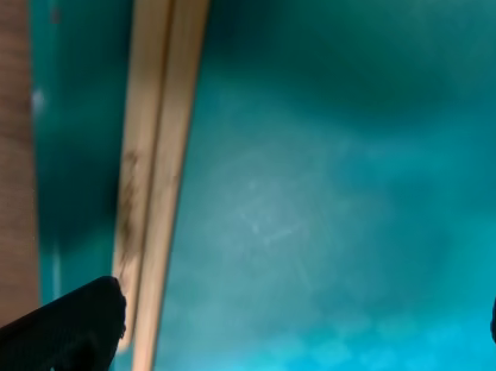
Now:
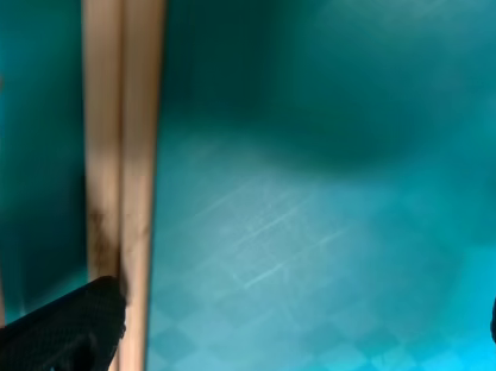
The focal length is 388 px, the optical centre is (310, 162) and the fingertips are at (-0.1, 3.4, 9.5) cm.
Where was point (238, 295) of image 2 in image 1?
[253, 252]
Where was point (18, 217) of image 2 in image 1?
[58, 154]
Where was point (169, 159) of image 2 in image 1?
[205, 106]
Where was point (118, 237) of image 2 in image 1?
[150, 180]
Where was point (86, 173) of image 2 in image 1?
[126, 107]
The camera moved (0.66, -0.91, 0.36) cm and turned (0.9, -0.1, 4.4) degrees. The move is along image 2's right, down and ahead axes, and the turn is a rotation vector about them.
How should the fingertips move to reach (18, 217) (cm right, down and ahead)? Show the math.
In image 1: (58, 154)
Lens distortion: small
Without the rotation = (58, 154) rotated by (-0.9, 0.1, -4.4) degrees = (59, 179)
Disparity in x = 59 - 18 = 41 px
Pixels from centre = 59 - 310 = -251 px
Depth = (focal length × move right - pixels from centre × move ahead) / disparity = (388 × 0.66 - (-251) × 0.36) / 41 = (256.08 - (-90.36)) / 41 = 346.44 / 41 = 8.4 cm
Right of the camera = (x - centre x) × depth / focal length = (18 - 310) × 8.4 / 388 = -6.3 cm
Down from the camera = (y - centre y) × depth / focal length = (217 - 162) × 8.4 / 388 = 1.2 cm
Offset = (right, down, depth) - fingertips = (-6.3, 1.2, 8.4) - (-0.1, 3.4, 9.5) = (-6.2, -2.2, -1.1) cm
Would closing now pinch that exact spot? no
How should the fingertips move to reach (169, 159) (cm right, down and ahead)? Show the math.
In image 1: (205, 106)
Lens distortion: small
Without the rotation = (205, 106) rotated by (-0.9, 0.1, -4.4) degrees = (202, 120)
Disparity in y = 120 - 159 = -39 px
Pixels from centre = 120 - 162 = -42 px
Depth = (focal length × move down - pixels from centre × move ahead) / disparity = (388 × (-0.91) - (-42) × 0.36) / (-39) = (-353.08 - (-15.12)) / (-39) = -337.96 / (-39) = 8.7 cm
Right of the camera = (x - centre x) × depth / focal length = (169 - 310) × 8.7 / 388 = -3.2 cm
Down from the camera = (y - centre y) × depth / focal length = (159 - 162) × 8.7 / 388 = -0.1 cm
Offset = (right, down, depth) - fingertips = (-3.2, -0.1, 8.7) - (-0.1, 3.4, 9.5) = (-3.1, -3.5, -0.8) cm
Would closing now pinch that exact spot? no
